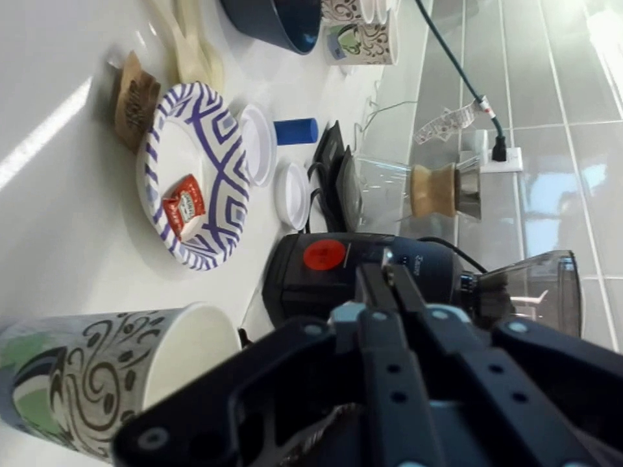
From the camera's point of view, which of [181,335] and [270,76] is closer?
[181,335]

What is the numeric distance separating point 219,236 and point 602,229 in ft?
2.117

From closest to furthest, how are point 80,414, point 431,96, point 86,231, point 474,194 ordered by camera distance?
point 80,414
point 86,231
point 474,194
point 431,96

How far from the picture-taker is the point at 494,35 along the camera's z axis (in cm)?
133.7

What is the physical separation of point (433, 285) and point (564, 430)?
450mm

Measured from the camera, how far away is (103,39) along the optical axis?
1.060ft

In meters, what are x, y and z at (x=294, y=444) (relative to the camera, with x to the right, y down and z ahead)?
(-0.004, 0.051, 0.113)

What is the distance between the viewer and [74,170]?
299mm

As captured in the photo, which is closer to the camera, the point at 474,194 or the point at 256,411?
the point at 256,411

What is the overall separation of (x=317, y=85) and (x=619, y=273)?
530 millimetres

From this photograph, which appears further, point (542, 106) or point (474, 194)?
point (542, 106)

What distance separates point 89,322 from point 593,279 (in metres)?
0.707

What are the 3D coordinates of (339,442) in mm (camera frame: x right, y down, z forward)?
(5, 38, 87)

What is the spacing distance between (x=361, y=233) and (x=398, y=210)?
298mm

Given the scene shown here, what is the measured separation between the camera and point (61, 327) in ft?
0.782

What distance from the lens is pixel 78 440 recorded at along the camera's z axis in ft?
0.686

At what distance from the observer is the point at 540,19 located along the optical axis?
1.341m

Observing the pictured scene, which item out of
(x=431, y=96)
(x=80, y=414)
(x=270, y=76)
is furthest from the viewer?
(x=431, y=96)

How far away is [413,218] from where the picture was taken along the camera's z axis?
83.9cm

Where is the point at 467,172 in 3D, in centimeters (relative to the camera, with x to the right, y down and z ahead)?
(24.7, -9.7, 76.4)

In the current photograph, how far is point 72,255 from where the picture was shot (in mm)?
297

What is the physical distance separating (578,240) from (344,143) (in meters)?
0.427

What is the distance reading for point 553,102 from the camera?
1.047m
